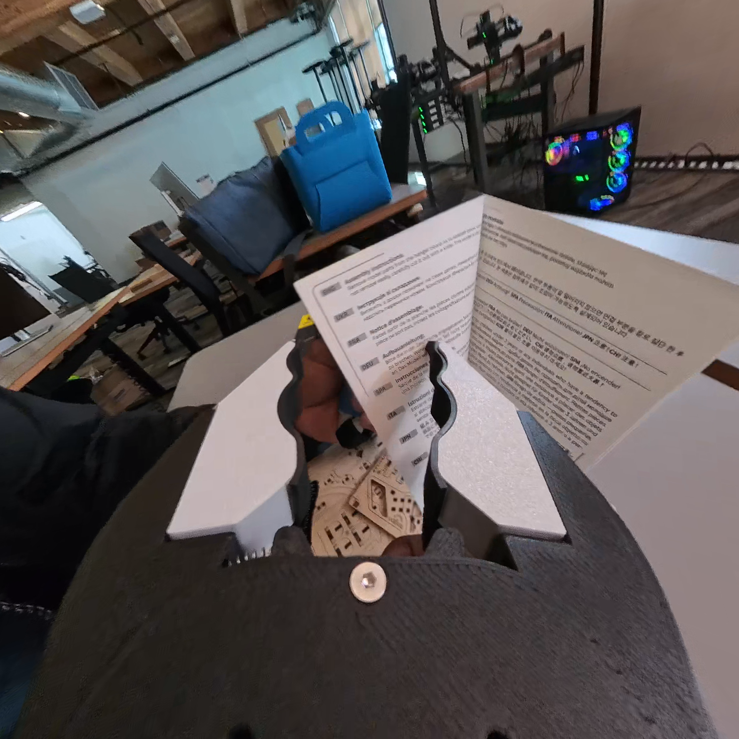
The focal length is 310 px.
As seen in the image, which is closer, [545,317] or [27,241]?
[545,317]

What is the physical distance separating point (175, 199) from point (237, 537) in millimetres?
4537

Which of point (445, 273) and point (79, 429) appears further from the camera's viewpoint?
point (79, 429)

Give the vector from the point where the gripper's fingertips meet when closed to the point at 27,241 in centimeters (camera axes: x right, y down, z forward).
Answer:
(-503.1, -186.1, 440.4)

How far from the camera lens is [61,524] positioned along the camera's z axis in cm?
28.7

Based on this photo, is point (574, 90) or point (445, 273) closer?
point (445, 273)

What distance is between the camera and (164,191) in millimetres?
3479

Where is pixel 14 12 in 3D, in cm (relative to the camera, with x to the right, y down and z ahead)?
(-329.7, -331.5, 288.2)

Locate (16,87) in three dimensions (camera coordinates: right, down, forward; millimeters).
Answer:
(-3664, -2925, 3217)

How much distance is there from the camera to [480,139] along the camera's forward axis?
2.26 meters

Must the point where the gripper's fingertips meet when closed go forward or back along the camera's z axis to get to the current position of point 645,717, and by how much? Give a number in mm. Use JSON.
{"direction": "back", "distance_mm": 114}

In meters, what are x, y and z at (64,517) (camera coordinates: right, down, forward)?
(-0.284, 0.138, 0.288)

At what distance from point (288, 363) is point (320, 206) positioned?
3.549 feet

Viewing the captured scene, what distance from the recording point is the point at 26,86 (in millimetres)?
3336

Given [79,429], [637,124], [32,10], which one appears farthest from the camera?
[32,10]

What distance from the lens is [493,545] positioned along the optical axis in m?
0.06

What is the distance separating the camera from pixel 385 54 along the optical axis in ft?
15.91

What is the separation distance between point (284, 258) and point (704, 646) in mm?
1098

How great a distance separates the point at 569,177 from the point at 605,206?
30.9 cm

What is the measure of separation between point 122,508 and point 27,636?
37.8 centimetres

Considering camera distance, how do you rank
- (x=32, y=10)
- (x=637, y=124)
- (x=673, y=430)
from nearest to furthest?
(x=673, y=430) < (x=637, y=124) < (x=32, y=10)

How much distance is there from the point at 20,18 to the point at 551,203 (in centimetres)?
510.0

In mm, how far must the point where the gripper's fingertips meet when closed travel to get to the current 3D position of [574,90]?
3333

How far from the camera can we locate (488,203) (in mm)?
137

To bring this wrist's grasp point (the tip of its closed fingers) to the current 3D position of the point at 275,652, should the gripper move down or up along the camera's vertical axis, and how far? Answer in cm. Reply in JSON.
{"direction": "down", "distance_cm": 5.4}

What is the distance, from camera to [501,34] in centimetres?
201.9

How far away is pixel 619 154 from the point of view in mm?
1865
